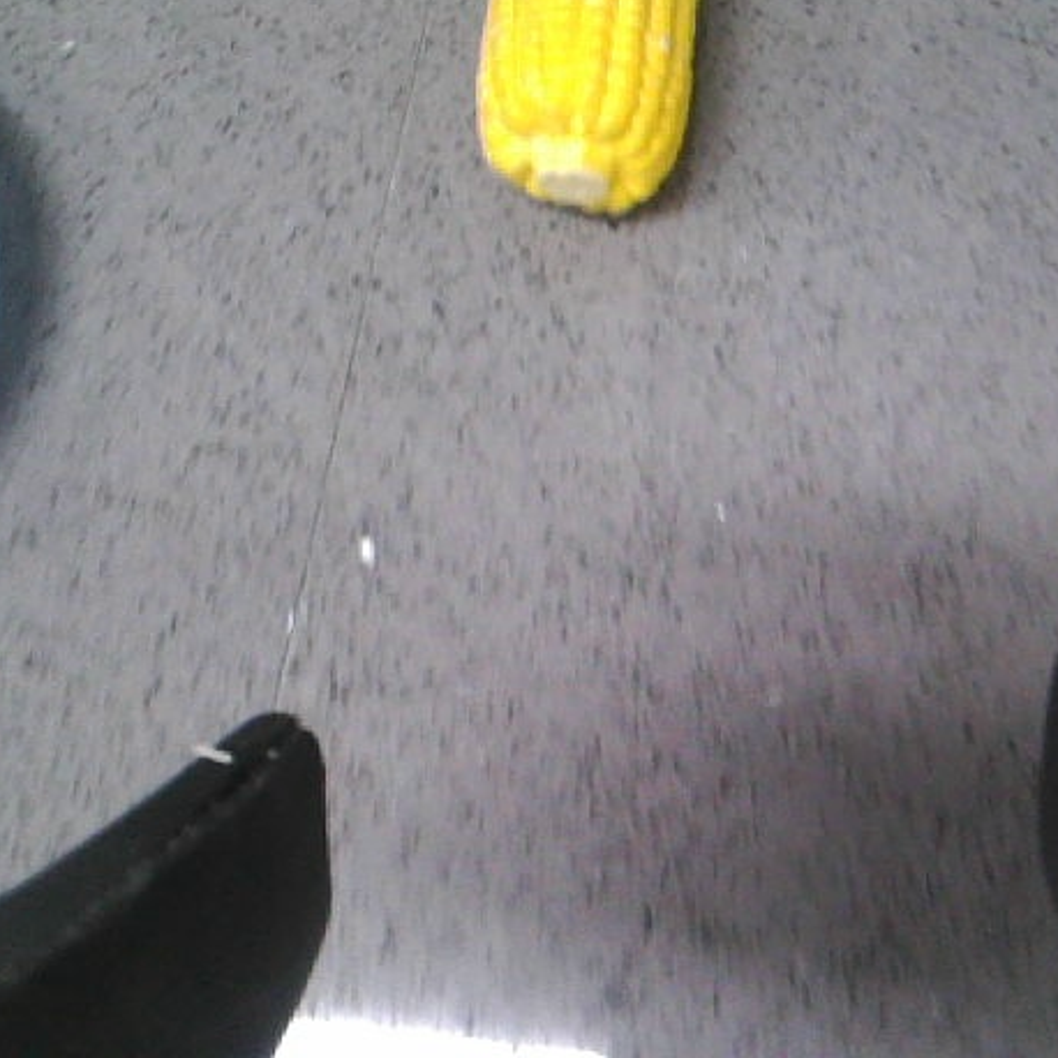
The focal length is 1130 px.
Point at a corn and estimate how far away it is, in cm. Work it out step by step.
Position in the image: (587, 40)
Endpoints: (481, 67), (689, 84)
Size in the image = √((689 − 481)² + (84 − 67)²) = 209 px
Actual size ≈ 5.0 cm
Distance from the camera = focal length × actual size / size in the image = 1130 × 5.0 / 209 = 27.0 cm
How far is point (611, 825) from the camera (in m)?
0.249
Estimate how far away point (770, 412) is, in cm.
28.0
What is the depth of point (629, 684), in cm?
25.8
